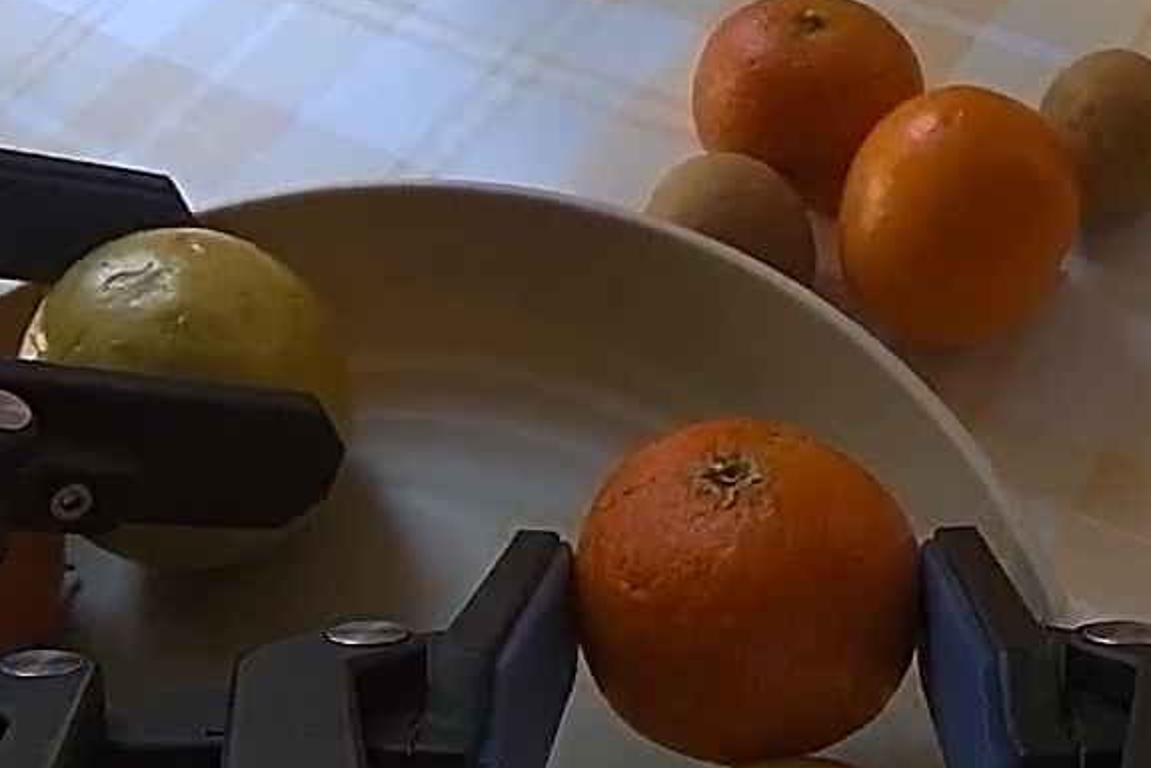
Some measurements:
| width of the small orange located at (966,197) (mm) | 34 |
| estimated depth of the small orange located at (966,197) (mm) | 207 |
